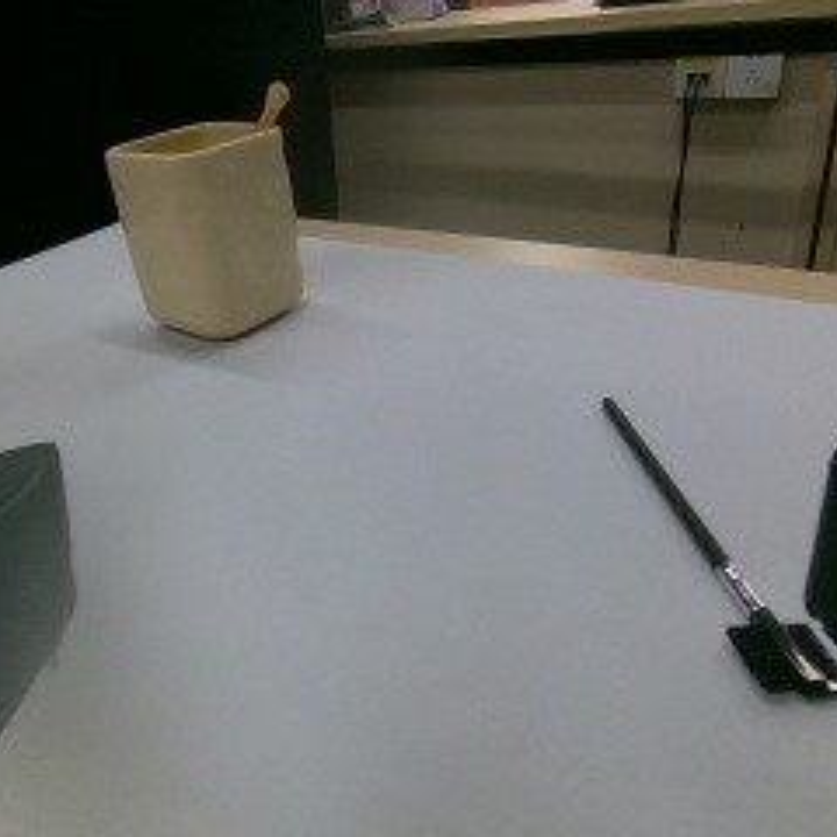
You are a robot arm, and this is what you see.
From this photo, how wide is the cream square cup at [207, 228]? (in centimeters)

9.8 centimeters

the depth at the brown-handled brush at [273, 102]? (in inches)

16.8 inches

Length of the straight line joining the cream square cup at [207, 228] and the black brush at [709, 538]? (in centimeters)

29.5 centimeters

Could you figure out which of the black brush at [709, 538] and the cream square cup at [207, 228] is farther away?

the cream square cup

